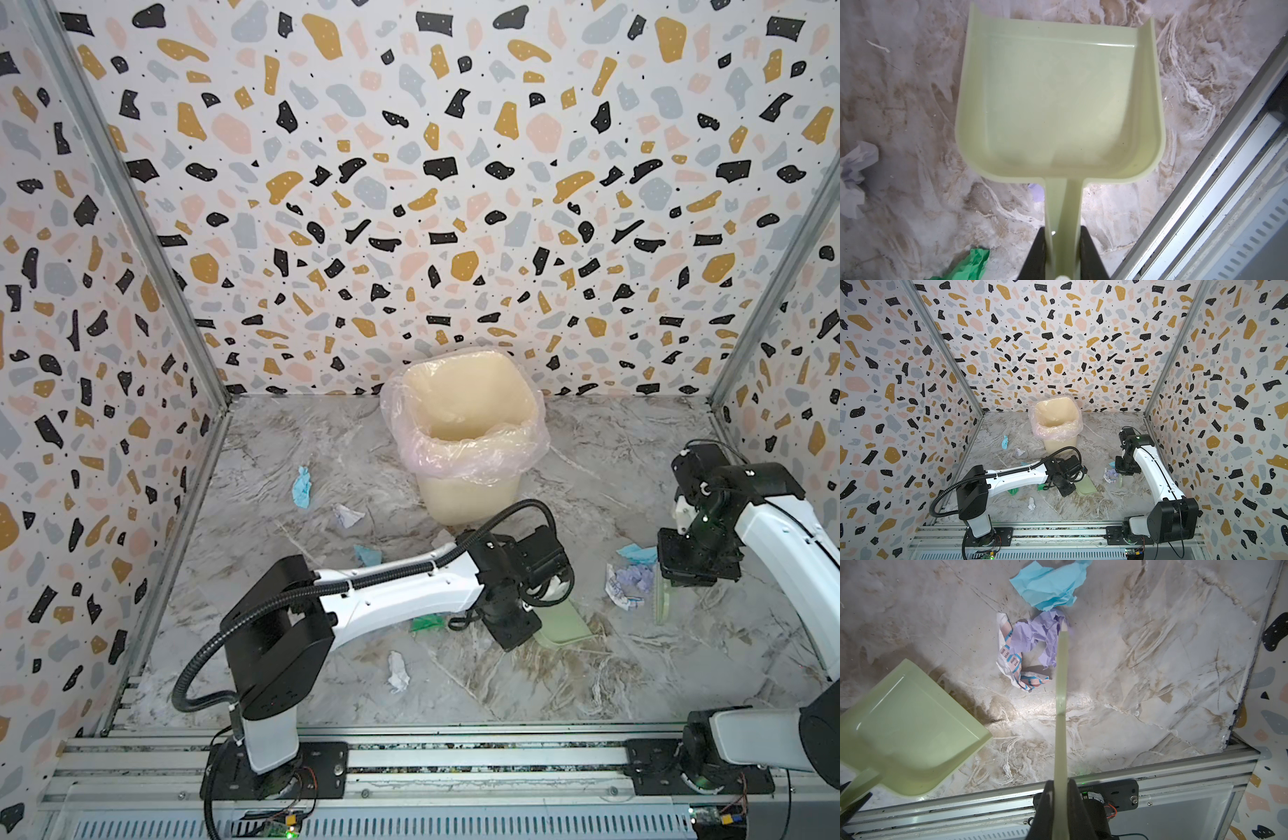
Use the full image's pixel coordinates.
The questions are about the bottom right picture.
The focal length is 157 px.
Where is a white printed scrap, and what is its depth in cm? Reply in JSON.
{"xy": [1011, 662], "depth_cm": 20.1}
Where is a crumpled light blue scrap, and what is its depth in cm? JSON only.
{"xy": [1048, 586], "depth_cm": 16.8}
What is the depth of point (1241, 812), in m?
0.33
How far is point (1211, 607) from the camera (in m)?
0.19
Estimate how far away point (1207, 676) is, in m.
0.22
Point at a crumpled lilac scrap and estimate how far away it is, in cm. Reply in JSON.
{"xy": [1033, 635], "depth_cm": 19.2}
